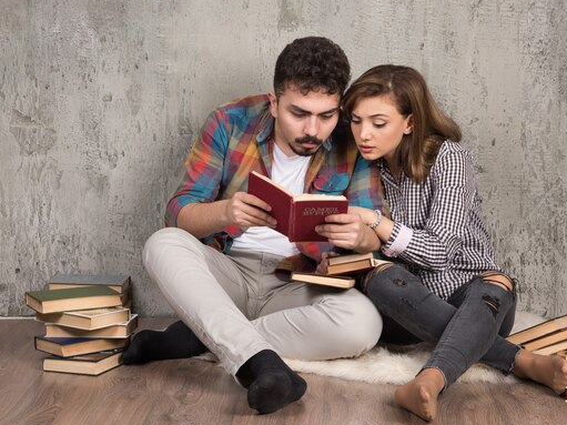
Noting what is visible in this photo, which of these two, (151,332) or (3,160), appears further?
(3,160)

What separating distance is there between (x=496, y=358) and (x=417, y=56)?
123 centimetres

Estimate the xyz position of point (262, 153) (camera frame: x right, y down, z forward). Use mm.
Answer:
(-71, -199, 2965)

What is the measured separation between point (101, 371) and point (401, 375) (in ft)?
3.03

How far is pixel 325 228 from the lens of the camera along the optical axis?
2562mm

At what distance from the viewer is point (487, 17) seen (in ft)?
10.9

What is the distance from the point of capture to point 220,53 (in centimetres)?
333

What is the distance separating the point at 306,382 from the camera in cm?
264

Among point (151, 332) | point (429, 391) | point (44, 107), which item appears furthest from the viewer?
point (44, 107)

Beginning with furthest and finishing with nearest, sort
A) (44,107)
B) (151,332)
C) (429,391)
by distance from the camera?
1. (44,107)
2. (151,332)
3. (429,391)

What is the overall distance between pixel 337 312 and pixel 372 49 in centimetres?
113

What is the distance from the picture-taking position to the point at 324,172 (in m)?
2.98

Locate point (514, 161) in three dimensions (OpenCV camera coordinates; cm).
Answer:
(90, -20, 341)

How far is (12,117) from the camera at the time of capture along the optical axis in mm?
3344

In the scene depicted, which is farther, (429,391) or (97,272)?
(97,272)

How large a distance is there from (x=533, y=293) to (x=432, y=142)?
0.92m

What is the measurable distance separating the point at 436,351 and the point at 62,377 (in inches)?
44.8

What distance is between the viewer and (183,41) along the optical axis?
131 inches

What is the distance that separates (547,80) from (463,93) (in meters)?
0.33

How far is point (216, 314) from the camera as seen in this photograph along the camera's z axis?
2504 millimetres

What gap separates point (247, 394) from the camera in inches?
90.0

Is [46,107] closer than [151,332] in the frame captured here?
No

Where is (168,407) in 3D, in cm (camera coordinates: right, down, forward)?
(-32, 54, 242)
